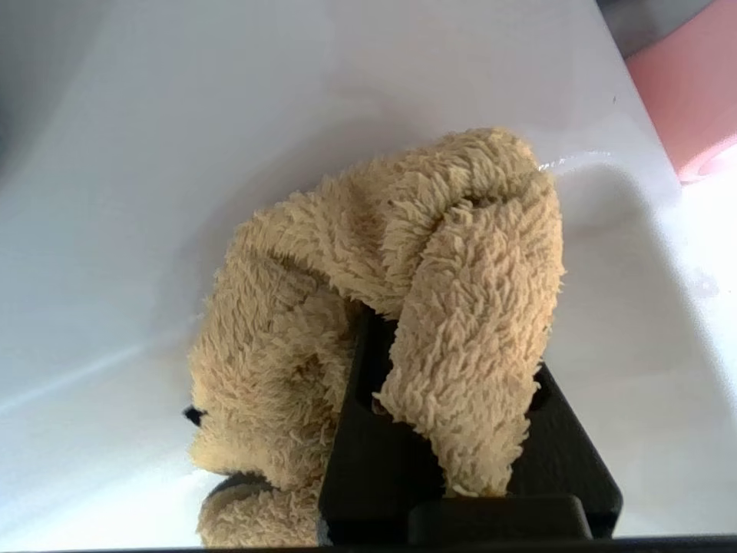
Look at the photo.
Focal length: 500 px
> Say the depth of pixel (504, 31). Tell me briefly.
It's roughly 133 millimetres from the lens.
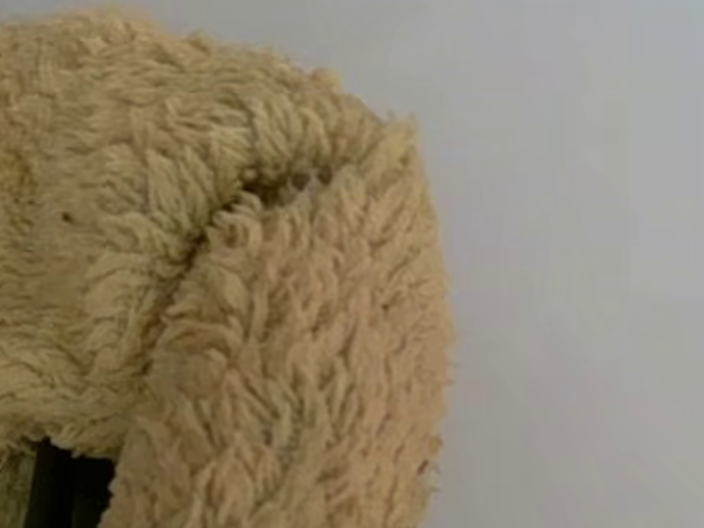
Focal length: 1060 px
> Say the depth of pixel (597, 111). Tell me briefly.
It's roughly 194 millimetres from the lens.
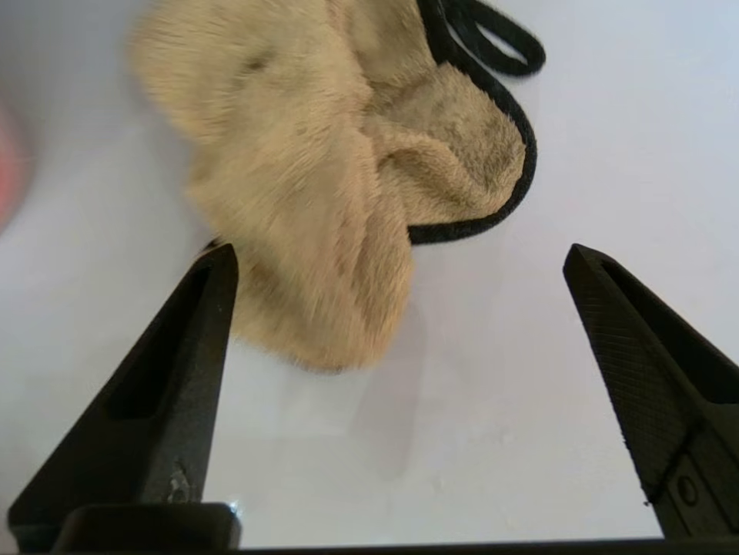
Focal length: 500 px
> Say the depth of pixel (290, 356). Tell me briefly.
It's roughly 198 millimetres from the lens.
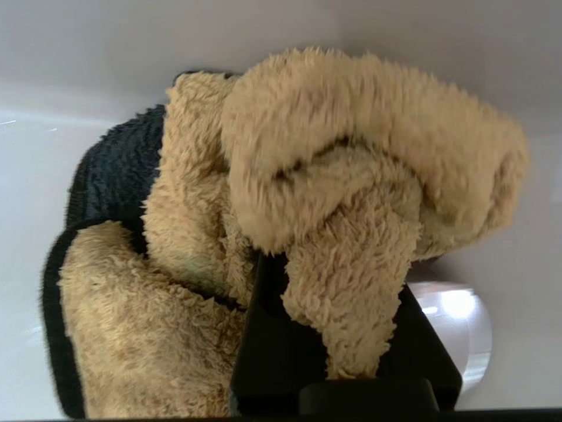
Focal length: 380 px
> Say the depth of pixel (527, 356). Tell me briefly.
It's roughly 136 millimetres from the lens.
